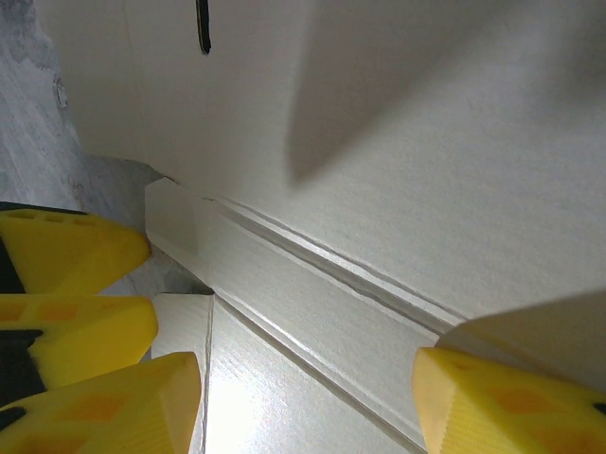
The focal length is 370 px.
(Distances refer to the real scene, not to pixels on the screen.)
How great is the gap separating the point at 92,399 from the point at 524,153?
96mm

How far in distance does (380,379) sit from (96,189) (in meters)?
0.193

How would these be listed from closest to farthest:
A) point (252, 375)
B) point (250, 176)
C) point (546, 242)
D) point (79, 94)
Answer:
point (546, 242)
point (250, 176)
point (252, 375)
point (79, 94)

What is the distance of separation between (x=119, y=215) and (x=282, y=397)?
132mm

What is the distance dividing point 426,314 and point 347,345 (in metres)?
0.030

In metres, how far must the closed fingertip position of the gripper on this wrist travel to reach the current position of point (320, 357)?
0.027

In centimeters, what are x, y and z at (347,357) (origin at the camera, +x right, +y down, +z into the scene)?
(1.3, 4.0, 11.2)

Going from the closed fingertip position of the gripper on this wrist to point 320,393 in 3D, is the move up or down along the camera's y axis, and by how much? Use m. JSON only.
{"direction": "down", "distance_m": 0.020}

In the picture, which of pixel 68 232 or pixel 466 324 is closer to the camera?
pixel 466 324

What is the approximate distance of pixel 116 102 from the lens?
0.177 m

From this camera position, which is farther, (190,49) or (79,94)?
(79,94)

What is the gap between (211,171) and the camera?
0.138 meters

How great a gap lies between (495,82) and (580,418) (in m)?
0.061

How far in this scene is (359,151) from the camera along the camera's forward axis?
9.5 cm

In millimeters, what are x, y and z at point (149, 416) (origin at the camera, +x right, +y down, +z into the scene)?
(-28, 34, 66)

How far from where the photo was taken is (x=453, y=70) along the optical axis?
0.076m

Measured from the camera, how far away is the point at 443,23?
75mm

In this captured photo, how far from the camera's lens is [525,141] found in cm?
7.0

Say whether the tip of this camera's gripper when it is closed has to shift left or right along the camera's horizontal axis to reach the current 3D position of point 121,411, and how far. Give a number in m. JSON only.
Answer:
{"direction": "left", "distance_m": 0.033}

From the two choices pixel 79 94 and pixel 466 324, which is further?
pixel 79 94

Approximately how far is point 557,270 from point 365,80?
5.9 cm

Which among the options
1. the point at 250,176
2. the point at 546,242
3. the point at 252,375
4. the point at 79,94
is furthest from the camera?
the point at 79,94

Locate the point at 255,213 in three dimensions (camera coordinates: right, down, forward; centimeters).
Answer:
(-1.7, -0.5, 12.6)

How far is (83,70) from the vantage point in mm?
194

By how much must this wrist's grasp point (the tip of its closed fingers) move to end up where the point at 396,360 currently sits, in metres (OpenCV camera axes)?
(0.024, 0.001, 0.007)

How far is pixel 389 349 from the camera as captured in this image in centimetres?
10.1

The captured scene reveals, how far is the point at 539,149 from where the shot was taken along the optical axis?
6.9 cm
